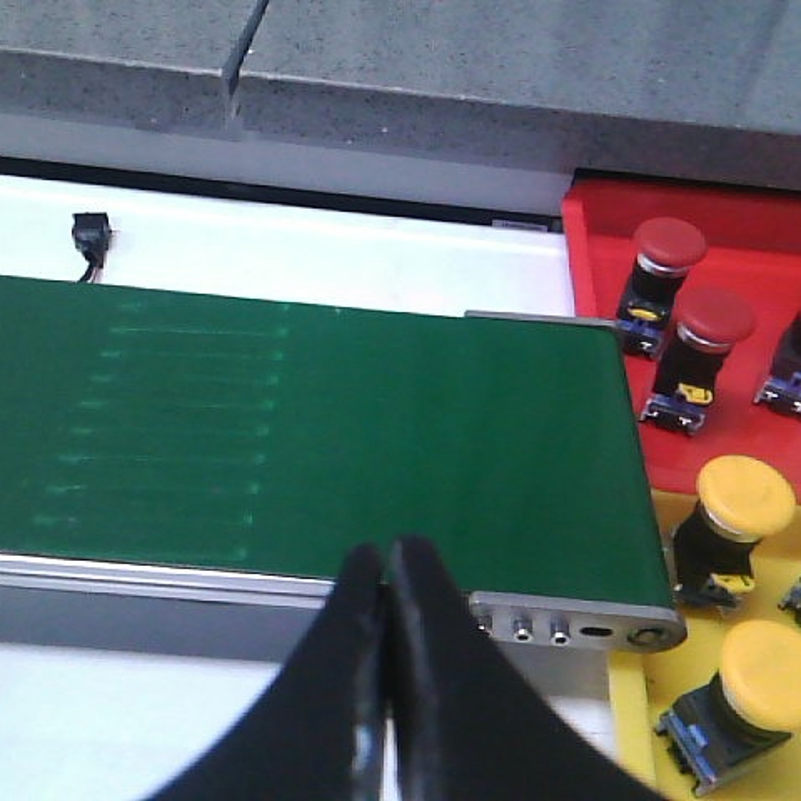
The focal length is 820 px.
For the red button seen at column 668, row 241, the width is 1.4 inches.
